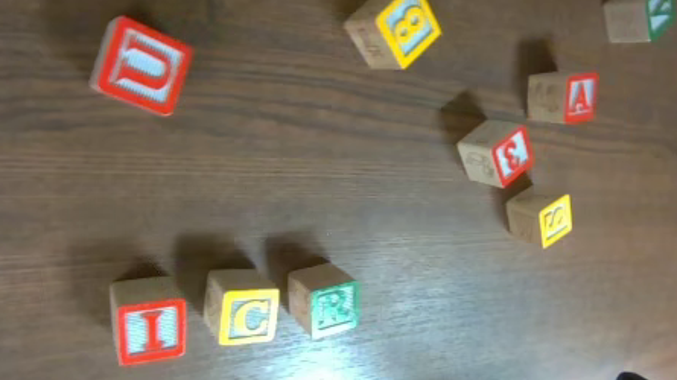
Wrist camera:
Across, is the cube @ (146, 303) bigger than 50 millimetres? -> Nope.
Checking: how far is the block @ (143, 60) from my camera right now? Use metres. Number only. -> 0.195
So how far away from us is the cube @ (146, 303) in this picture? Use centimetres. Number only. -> 22.6
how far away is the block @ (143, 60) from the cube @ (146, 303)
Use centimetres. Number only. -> 10.6
